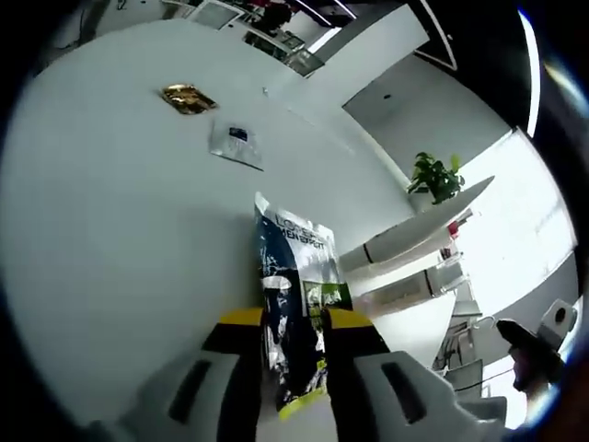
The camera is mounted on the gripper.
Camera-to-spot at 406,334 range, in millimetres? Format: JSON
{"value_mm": 233}
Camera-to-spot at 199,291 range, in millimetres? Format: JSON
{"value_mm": 100}
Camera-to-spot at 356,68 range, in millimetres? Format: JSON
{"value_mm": 2009}
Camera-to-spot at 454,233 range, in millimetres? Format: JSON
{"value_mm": 172}
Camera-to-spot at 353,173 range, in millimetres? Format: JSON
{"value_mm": 394}
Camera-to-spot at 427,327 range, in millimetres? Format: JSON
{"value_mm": 311}
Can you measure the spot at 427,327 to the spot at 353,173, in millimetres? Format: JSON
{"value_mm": 385}
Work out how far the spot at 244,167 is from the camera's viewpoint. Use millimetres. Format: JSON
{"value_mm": 179}
